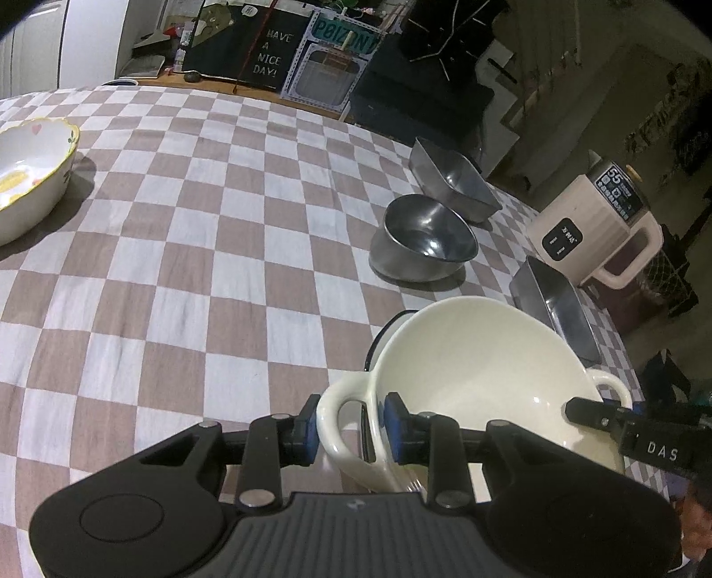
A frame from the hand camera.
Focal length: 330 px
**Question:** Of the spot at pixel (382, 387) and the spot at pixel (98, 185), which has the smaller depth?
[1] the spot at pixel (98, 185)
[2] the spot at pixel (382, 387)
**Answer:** 2

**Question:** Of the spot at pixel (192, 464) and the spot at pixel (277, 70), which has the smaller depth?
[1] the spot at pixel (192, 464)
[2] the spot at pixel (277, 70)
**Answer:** 1

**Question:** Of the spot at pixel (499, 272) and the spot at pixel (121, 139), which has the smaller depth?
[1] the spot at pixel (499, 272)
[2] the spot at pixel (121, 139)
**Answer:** 2

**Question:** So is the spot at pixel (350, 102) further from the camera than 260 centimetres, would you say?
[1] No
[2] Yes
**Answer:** 1

